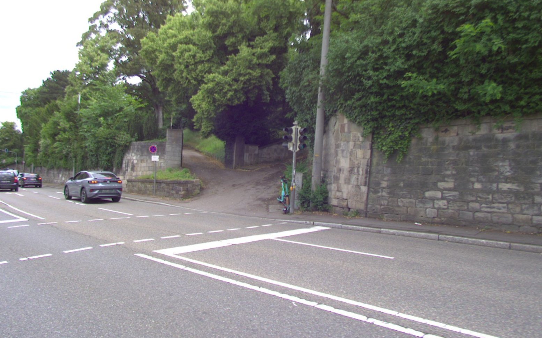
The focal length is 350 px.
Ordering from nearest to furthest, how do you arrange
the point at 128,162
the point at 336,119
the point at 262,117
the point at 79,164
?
the point at 336,119 → the point at 128,162 → the point at 262,117 → the point at 79,164

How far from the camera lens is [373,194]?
11685 millimetres

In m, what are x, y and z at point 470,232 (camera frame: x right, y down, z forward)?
(4.92, 1.53, 9.19)

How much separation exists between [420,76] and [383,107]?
4.37 ft

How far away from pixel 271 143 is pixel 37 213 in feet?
58.5

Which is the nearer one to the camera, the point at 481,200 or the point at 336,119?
the point at 481,200

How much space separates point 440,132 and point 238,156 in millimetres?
16072

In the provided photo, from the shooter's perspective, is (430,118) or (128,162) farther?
(128,162)

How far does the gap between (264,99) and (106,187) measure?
1424 centimetres

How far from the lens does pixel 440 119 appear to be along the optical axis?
10629 mm

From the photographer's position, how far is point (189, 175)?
19977mm

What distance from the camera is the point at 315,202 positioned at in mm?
13253

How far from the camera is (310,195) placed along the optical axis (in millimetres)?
13345

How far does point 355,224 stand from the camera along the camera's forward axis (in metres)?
10.4

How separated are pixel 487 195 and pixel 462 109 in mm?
2568

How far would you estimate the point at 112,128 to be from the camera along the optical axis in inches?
1005

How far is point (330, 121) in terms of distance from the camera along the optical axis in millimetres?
13474

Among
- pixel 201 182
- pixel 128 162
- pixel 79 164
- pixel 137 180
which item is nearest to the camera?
pixel 201 182

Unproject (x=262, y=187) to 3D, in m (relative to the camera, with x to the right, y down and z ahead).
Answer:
(-0.50, 0.98, 18.84)

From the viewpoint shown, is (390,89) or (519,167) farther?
(390,89)

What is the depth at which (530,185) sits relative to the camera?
9.29 metres

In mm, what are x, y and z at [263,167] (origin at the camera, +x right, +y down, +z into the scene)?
(-586, -84, 24080)

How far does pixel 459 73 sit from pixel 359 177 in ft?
13.4
